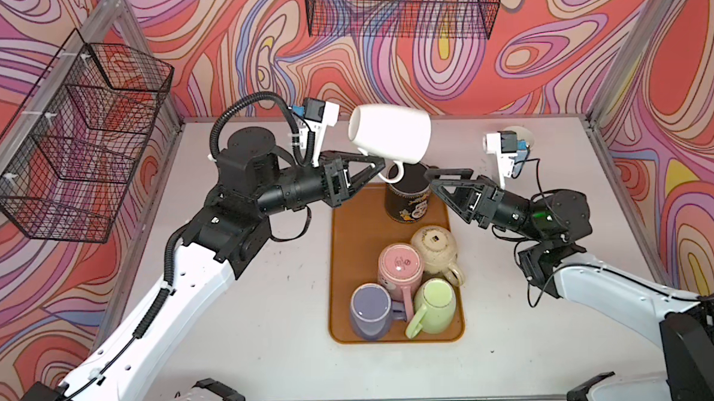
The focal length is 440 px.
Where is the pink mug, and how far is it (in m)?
(401, 264), 0.831 m
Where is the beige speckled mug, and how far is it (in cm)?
(437, 246), 88.2 cm
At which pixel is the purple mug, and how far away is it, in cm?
(372, 306), 81.2 cm
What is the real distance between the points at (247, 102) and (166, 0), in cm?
67.3
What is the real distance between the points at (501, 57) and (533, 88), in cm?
15.2
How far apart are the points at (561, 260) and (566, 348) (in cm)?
31.8
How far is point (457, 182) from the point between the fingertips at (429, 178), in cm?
5.8
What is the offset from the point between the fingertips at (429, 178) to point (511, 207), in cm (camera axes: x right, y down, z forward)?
12.1, 4.4, -2.0
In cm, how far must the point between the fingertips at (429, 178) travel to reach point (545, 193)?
17.1
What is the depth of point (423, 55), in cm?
112.3
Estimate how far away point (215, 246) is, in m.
0.502
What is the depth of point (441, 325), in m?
0.840
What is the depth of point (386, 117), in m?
0.627
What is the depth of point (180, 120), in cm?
124.7
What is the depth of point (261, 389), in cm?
84.2
